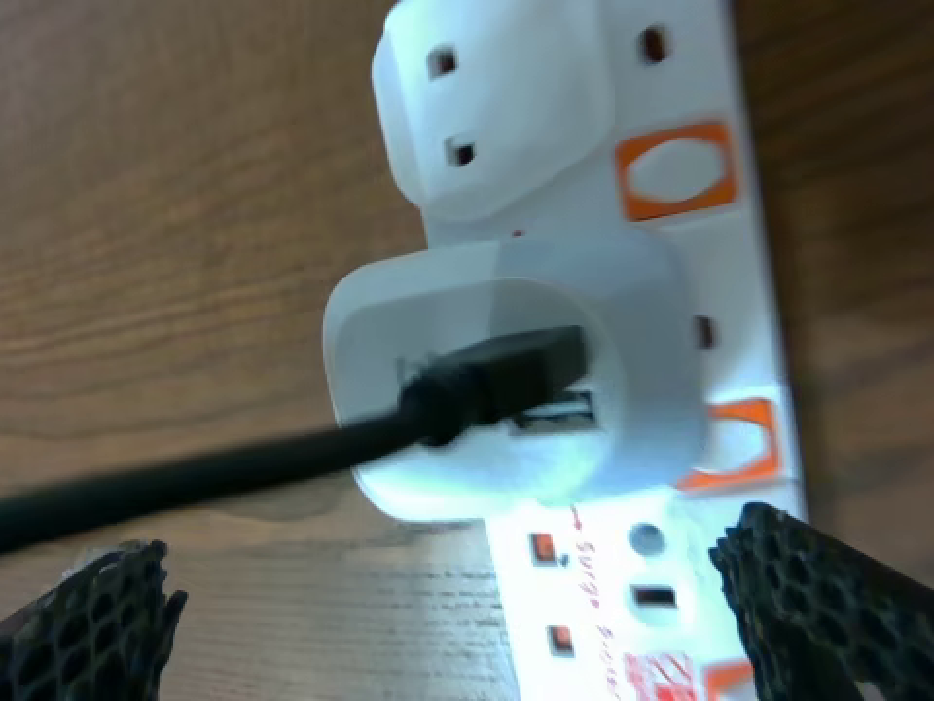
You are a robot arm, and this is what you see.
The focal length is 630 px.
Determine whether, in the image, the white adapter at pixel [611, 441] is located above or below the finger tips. above
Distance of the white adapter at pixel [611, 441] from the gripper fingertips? around 3.6 centimeters
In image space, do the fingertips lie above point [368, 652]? yes
